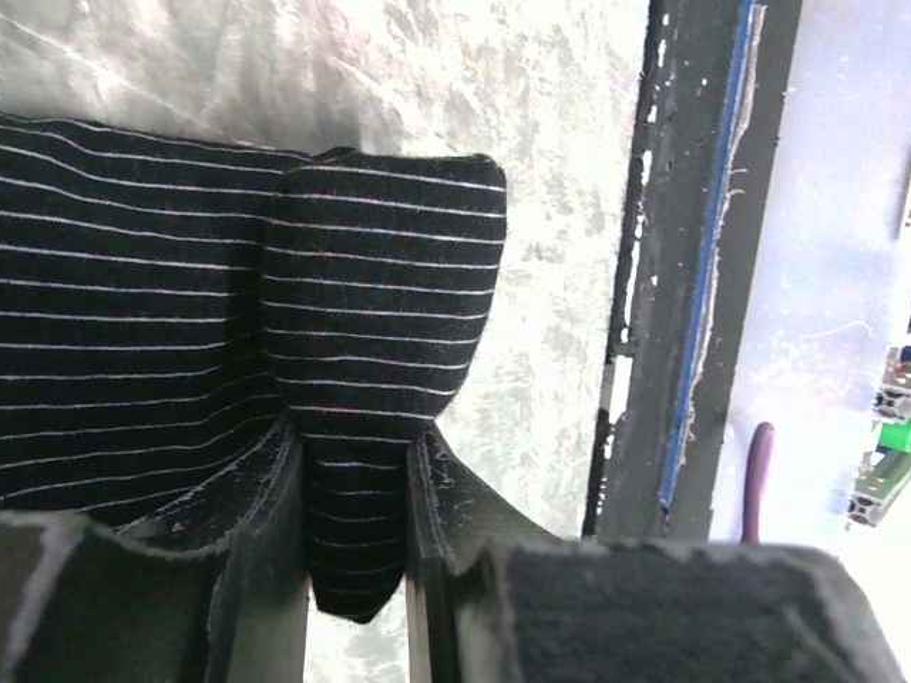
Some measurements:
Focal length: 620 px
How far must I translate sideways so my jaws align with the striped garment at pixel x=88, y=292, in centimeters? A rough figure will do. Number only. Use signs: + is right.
-5

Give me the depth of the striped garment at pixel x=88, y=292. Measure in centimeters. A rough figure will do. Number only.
11

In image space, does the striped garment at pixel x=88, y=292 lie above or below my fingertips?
above

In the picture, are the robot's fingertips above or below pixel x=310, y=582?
above

